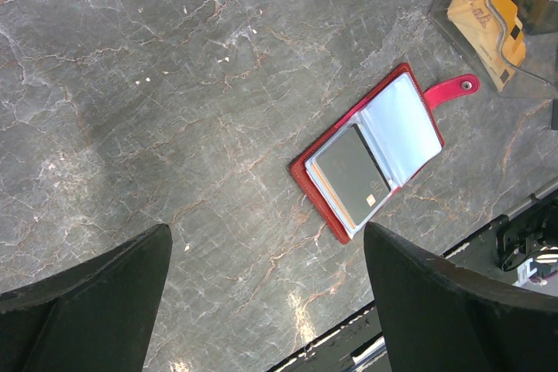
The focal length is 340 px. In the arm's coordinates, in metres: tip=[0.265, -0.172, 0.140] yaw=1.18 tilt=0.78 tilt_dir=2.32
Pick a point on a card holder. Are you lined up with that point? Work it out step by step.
Card holder: pixel (389, 122)
Where the gripper would land if lowered vertically: (203, 182)
Offset right in the image ≈ 0.178 m
Offset up in the image ≈ 0.048 m
Image right, in the arm's axes = (cos(yaw), sin(yaw)) = (cos(1.18), sin(1.18)) = (0.381, 0.925)
Image up, in the arm's axes = (-sin(yaw), cos(yaw)) = (-0.925, 0.381)
Move = offset right × image right + offset up × image up = 0.178 × (0.381, 0.925) + 0.048 × (-0.925, 0.381) = (0.023, 0.183) m
Goal = tip + move = (0.265, -0.172) + (0.023, 0.183) = (0.288, 0.011) m
Distance to move = √(0.023² + 0.183²) = 0.184 m
Lined up (within 0.02 m)? 0.184 ≥ 0.02, so no
